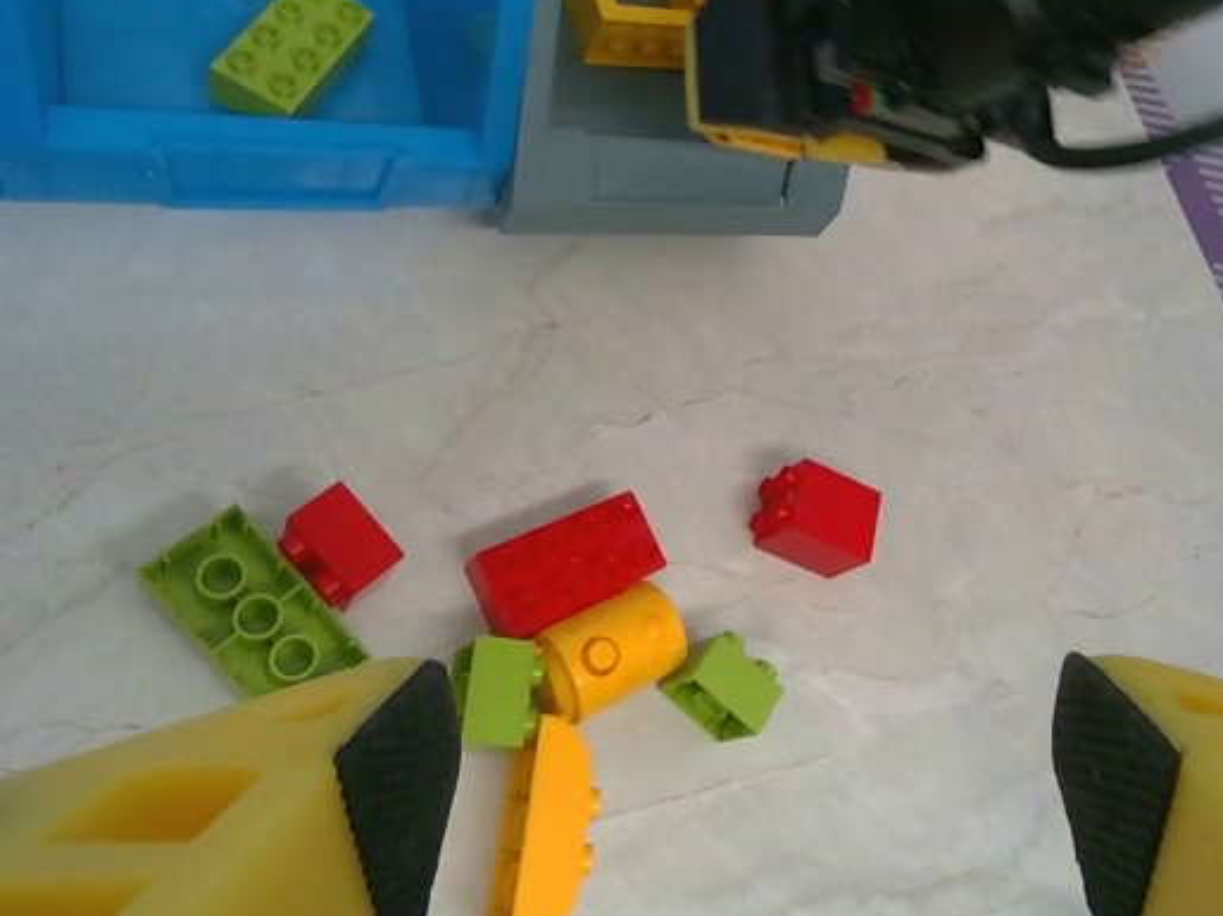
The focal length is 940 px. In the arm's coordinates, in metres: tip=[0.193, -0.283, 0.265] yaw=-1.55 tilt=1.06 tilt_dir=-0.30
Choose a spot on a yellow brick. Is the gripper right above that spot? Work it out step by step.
Yellow brick: pixel (550, 819)
Spot straight below the gripper: (348, 832)
Error right in the picture ≈ 0.052 m
Error up in the picture ≈ 0.004 m
Picture right, in the arm's axes = (cos(yaw), sin(yaw)) = (cos(-1.55), sin(-1.55)) = (0.021, -1.000)
Picture up, in the arm's axes = (-sin(yaw), cos(yaw)) = (1.000, 0.021)
Move = error right × picture right + error up × picture up = 0.052 × (0.021, -1.000) + 0.004 × (1.000, 0.021) = (0.005, -0.052) m
Goal = tip + move = (0.193, -0.283) + (0.005, -0.052) = (0.198, -0.335) m
Length of the move = √(0.005² + (-0.052)²) = 0.052 m
Lined up (within 0.02 m)? 0.052 ≥ 0.02, so no
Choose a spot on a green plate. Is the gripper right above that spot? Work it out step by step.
Green plate: pixel (239, 600)
Spot straight below the gripper: (348, 832)
Error right in the picture ≈ -0.046 m
Error up in the picture ≈ 0.060 m
Picture right, in the arm's axes = (cos(yaw), sin(yaw)) = (cos(-1.55), sin(-1.55)) = (0.021, -1.000)
Picture up, in the arm's axes = (-sin(yaw), cos(yaw)) = (1.000, 0.021)
Move = error right × picture right + error up × picture up = -0.046 × (0.021, -1.000) + 0.060 × (1.000, 0.021) = (0.059, 0.047) m
Goal = tip + move = (0.193, -0.283) + (0.059, 0.047) = (0.252, -0.236) m
Length of the move = √(0.059² + 0.047²) = 0.075 m
Lined up (within 0.02 m)? 0.075 ≥ 0.02, so no
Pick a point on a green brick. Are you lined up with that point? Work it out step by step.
Green brick: pixel (719, 686)
Spot straight below the gripper: (348, 832)
Error right in the picture ≈ 0.107 m
Error up in the picture ≈ 0.047 m
Picture right, in the arm's axes = (cos(yaw), sin(yaw)) = (cos(-1.55), sin(-1.55)) = (0.021, -1.000)
Picture up, in the arm's axes = (-sin(yaw), cos(yaw)) = (1.000, 0.021)
Move = error right × picture right + error up × picture up = 0.107 × (0.021, -1.000) + 0.047 × (1.000, 0.021) = (0.049, -0.106) m
Goal = tip + move = (0.193, -0.283) + (0.049, -0.106) = (0.242, -0.389) m
Length of the move = √(0.049² + (-0.106)²) = 0.117 m
Lined up (within 0.02 m)? 0.117 ≥ 0.02, so no
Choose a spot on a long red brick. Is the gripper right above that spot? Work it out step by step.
Long red brick: pixel (565, 562)
Spot straight below the gripper: (348, 832)
Error right in the picture ≈ 0.052 m
Error up in the picture ≈ 0.085 m
Picture right, in the arm's axes = (cos(yaw), sin(yaw)) = (cos(-1.55), sin(-1.55)) = (0.021, -1.000)
Picture up, in the arm's axes = (-sin(yaw), cos(yaw)) = (1.000, 0.021)
Move = error right × picture right + error up × picture up = 0.052 × (0.021, -1.000) + 0.085 × (1.000, 0.021) = (0.086, -0.050) m
Goal = tip + move = (0.193, -0.283) + (0.086, -0.050) = (0.279, -0.333) m
Length of the move = √(0.086² + (-0.050)²) = 0.099 m
Lined up (within 0.02 m)? 0.099 ≥ 0.02, so no
